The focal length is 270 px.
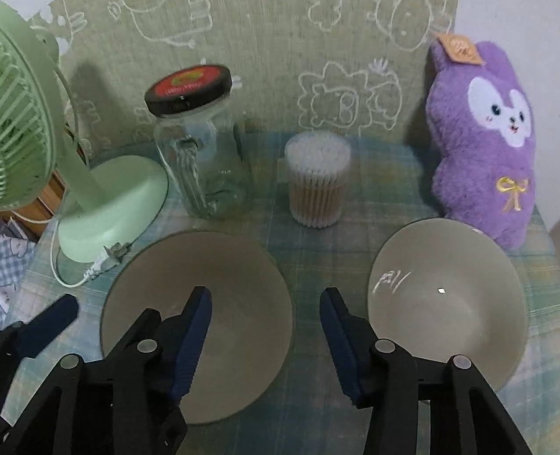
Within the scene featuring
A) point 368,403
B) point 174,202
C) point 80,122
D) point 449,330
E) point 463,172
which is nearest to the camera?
point 368,403

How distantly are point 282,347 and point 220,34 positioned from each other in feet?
0.967

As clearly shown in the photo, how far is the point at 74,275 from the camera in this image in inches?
9.38

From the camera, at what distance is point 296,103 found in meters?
0.297

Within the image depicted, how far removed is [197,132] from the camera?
0.605ft

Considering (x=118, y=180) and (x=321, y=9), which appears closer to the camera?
(x=321, y=9)

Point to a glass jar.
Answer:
(201, 153)

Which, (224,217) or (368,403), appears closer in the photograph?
(368,403)

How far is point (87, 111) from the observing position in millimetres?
311

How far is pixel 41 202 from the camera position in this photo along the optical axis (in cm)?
51.2

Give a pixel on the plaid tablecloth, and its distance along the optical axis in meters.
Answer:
(310, 442), 0.147 meters

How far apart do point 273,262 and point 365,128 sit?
23.7 centimetres

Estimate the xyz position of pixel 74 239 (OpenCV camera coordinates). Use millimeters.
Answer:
(-241, 15, 251)

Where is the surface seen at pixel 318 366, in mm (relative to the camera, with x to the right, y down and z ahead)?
(29, 103, 182)

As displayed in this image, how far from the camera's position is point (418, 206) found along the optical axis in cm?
26.4

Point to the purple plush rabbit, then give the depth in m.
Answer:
(486, 135), 0.174 m

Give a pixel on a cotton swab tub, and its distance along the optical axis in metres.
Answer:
(318,183), 0.213 metres

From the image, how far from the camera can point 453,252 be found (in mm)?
167

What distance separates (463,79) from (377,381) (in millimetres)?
249

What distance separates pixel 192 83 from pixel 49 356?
11.83 inches

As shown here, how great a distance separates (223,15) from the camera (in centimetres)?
21.3
